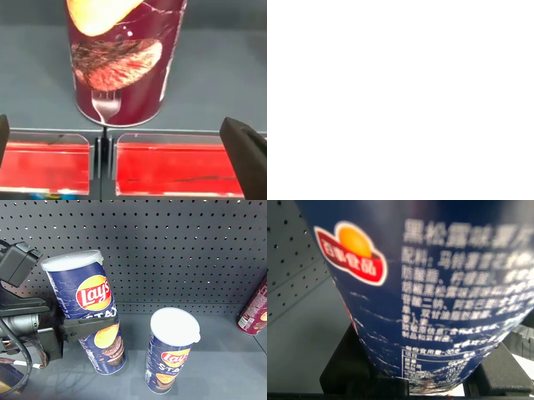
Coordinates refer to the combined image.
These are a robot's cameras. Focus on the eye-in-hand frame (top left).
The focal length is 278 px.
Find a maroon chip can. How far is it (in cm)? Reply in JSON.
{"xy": [128, 48], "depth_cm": 14.8}
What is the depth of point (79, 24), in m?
0.148
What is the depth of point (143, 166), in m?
0.191
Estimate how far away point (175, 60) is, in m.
0.239
